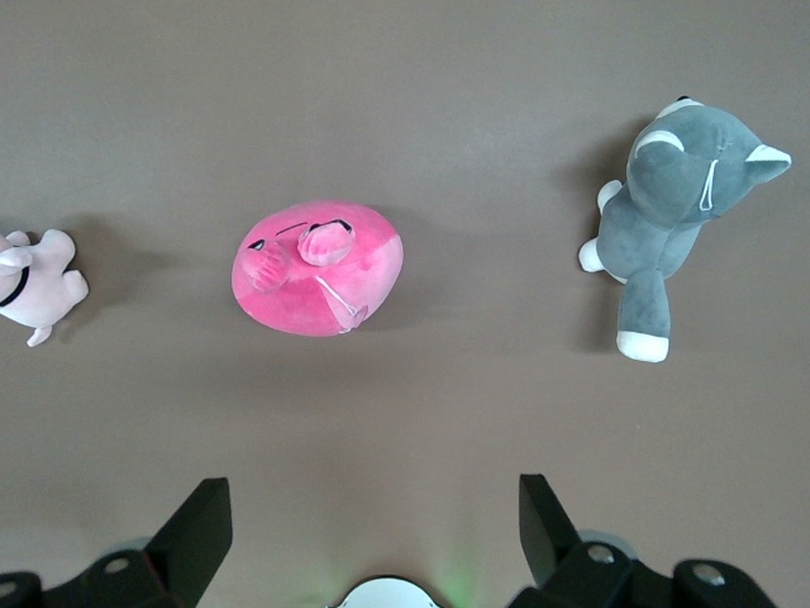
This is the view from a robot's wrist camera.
Compared with the fingertips, the toy @ (319, 265) sits off to the side by 6.7 cm left.
For the arm to point straight at the toy @ (319, 265), its up/down shift in the gripper's own frame is 6.3 cm up.
The gripper's remaining advance to be level with the toy @ (319, 265) is 29.1 cm.
